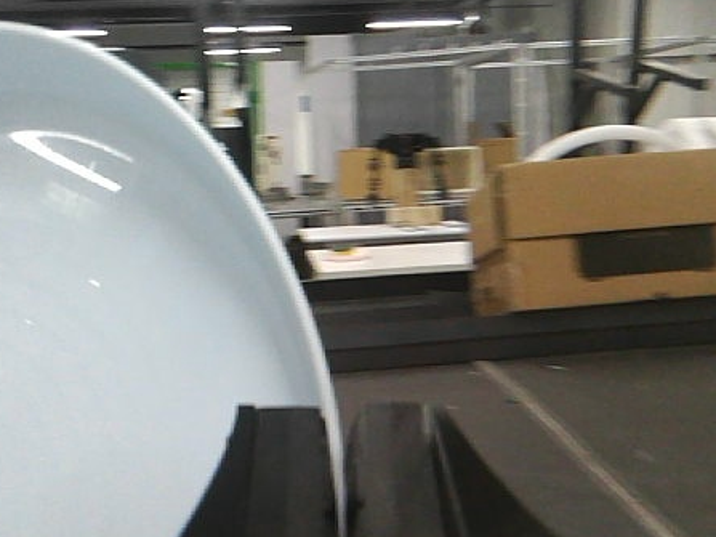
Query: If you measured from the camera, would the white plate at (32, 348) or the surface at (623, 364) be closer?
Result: The white plate at (32, 348)
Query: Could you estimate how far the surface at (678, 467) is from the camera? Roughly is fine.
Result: Approximately 927 millimeters
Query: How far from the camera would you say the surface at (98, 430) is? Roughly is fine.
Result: Approximately 161 millimeters
